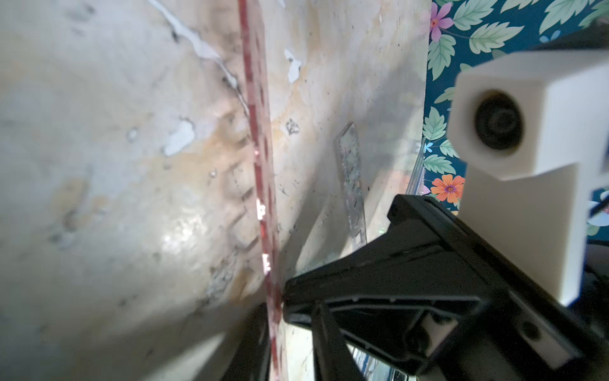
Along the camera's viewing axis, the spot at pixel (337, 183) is 5.3 inches out.
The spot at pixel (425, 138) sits 21.4 inches from the camera.
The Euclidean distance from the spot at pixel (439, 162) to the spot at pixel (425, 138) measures 2.8 inches.
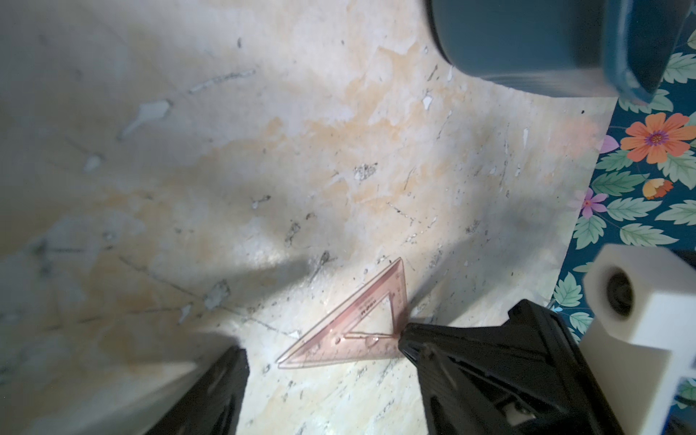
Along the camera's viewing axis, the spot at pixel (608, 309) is 4.0 inches out.
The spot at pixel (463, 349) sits 5.5 inches from the camera.
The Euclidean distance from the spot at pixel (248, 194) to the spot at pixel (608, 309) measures 6.0 inches.
